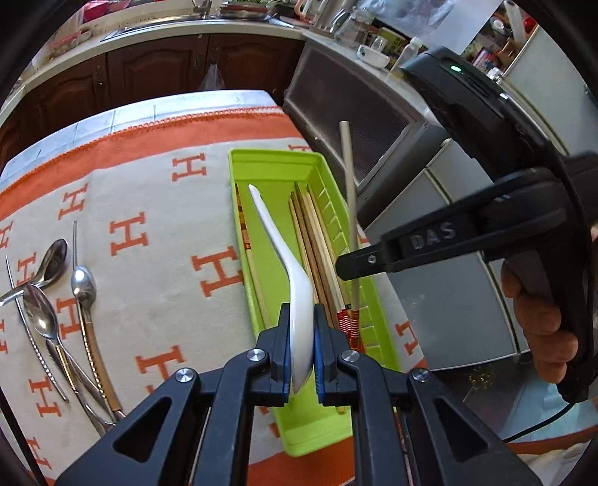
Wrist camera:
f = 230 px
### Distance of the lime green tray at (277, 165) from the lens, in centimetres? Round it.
About 27cm from the camera.

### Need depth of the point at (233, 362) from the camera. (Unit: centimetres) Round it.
Somewhere near 7cm.

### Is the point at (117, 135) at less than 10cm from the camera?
no

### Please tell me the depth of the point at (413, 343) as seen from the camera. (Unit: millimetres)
Looks like 243mm.

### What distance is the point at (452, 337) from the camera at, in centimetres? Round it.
53cm.

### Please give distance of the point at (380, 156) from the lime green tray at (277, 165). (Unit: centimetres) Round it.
Approximately 44cm.

